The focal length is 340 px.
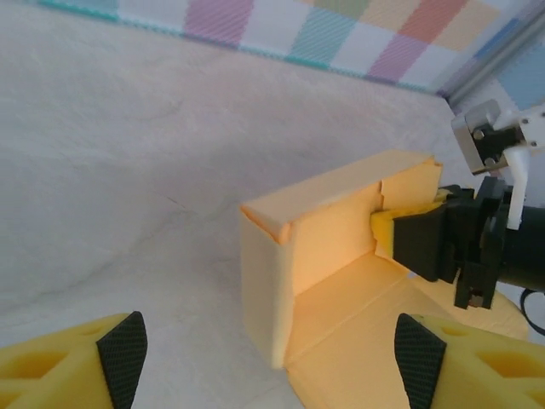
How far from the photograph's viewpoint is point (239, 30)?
19.66 inches

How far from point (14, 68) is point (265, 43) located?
340 millimetres

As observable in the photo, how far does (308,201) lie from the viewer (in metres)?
0.18

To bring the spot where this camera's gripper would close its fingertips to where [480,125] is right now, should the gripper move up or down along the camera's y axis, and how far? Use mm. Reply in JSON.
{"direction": "up", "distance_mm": 84}

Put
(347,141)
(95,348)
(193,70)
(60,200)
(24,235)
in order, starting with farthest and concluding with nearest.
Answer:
(347,141), (193,70), (60,200), (24,235), (95,348)

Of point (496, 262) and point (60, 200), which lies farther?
point (60, 200)

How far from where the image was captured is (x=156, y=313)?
10.85 inches

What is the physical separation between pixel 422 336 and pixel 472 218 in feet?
0.59

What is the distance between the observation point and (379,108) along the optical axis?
58.0 centimetres

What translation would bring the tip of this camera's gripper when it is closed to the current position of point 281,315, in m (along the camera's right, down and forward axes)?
(0.007, 0.028, 0.100)

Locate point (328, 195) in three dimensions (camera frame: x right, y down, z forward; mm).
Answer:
(34, -6, 191)

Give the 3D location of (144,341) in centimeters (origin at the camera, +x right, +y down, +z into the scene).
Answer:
(-3.5, 3.8, 9.3)

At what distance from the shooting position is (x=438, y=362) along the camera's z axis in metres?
0.07

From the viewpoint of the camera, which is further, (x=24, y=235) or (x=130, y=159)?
(x=130, y=159)

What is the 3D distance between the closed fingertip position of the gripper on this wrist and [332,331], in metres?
0.16

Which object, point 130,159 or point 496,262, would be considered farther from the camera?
point 130,159

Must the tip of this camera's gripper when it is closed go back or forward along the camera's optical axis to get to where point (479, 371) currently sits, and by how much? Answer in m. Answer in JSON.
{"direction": "back", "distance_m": 0.032}

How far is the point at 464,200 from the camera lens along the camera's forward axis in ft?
0.79

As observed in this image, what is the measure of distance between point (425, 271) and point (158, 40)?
42.2 cm

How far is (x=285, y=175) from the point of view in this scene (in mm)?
411

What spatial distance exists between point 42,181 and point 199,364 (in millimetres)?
208

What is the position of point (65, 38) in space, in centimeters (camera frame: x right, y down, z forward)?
(-23.2, -19.1, 37.9)

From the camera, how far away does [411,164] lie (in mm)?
233

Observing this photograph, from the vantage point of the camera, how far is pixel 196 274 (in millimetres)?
305

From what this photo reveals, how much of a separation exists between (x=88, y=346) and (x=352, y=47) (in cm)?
61.9

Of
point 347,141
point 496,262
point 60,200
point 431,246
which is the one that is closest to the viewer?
point 496,262

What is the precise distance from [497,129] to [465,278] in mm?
96
